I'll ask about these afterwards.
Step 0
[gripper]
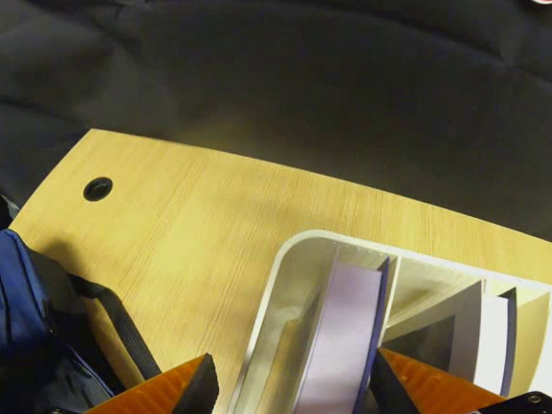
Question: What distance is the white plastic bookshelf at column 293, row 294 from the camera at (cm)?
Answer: 30.6cm

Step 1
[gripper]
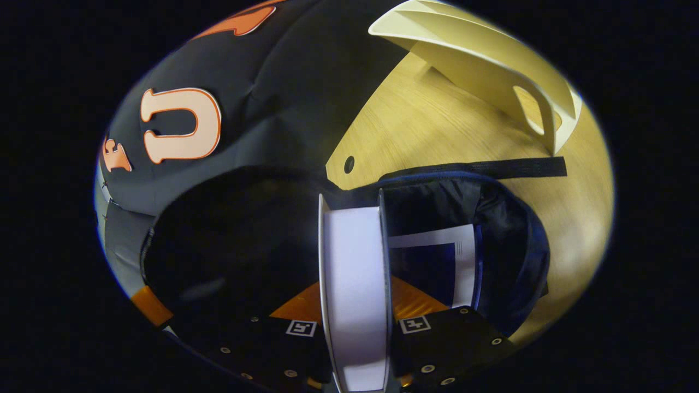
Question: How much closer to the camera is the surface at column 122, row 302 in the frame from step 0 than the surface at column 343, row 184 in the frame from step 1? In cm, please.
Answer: 16.9cm

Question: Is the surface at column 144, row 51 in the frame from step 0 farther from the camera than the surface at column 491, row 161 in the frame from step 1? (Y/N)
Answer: Y

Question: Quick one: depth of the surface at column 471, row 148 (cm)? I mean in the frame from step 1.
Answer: 18.7cm

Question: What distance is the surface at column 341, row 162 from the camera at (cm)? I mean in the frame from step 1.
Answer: 54.4cm

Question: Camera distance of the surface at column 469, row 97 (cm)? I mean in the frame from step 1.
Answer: 17.6cm

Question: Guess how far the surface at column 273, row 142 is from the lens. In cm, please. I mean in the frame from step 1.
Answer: 44.9cm

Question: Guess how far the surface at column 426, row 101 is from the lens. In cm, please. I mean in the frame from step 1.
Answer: 25.8cm

